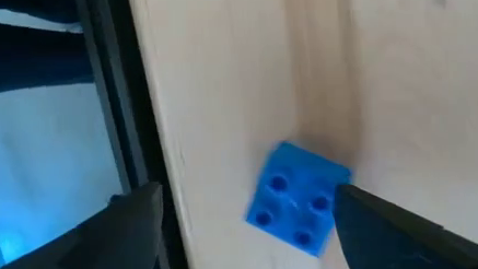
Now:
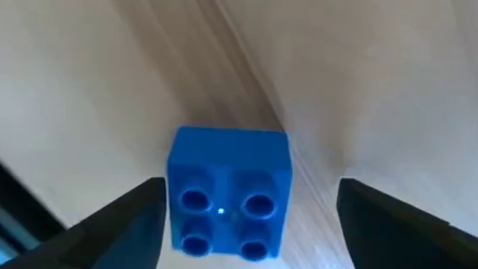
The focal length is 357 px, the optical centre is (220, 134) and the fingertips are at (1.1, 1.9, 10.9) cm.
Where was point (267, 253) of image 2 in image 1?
[312, 243]
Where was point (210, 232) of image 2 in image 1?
[277, 213]
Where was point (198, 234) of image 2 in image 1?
[268, 211]
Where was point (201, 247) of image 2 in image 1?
[266, 221]
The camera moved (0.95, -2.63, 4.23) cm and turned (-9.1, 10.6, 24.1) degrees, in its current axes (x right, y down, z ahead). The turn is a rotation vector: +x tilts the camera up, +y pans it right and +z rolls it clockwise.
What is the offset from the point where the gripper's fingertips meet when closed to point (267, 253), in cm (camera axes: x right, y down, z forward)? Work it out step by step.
Same point in image 1: (312, 243)
Lens distortion: small
Without the rotation = (312, 243) rotated by (9.1, -10.6, -24.1) degrees = (267, 152)
Disparity in y = 152 - 253 = -101 px
Pixels from centre = 152 - 134 = 18 px
Depth = (focal length × move down - pixels from centre × move ahead) / disparity = (357 × (-2.63) - 18 × 4.23) / (-101) = (-938.91 - 76.14) / (-101) = -1015.05 / (-101) = 10.0 cm
Right of the camera = (x - centre x) × depth / focal length = (267 - 220) × 10.0 / 357 = 1.3 cm
Down from the camera = (y - centre y) × depth / focal length = (253 - 134) × 10.0 / 357 = 3.3 cm
Offset = (right, down, depth) - fingertips = (1.3, 3.3, 10.0) - (1.1, 1.9, 10.9) = (0.2, 1.4, -0.9) cm
If I closed now, would that point be between the fingertips? maybe
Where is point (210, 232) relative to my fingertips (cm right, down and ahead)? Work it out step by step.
Same point in image 1: (277, 213)
Lens distortion: small
Without the rotation = (277, 213) rotated by (9.1, -10.6, -24.1) degrees = (226, 140)
Disparity in y = 140 - 232 = -92 px
Pixels from centre = 140 - 134 = 6 px
Depth = (focal length × move down - pixels from centre × move ahead) / disparity = (357 × (-2.63) - 6 × 4.23) / (-92) = (-938.91 - 25.38) / (-92) = -964.29 / (-92) = 10.5 cm
Right of the camera = (x - centre x) × depth / focal length = (210 - 220) × 10.5 / 357 = -0.3 cm
Down from the camera = (y - centre y) × depth / focal length = (232 - 134) × 10.5 / 357 = 2.9 cm
Offset = (right, down, depth) - fingertips = (-0.3, 2.9, 10.5) - (1.1, 1.9, 10.9) = (-1.4, 1.0, -0.4) cm
If I closed now, would that point be between the fingertips? yes
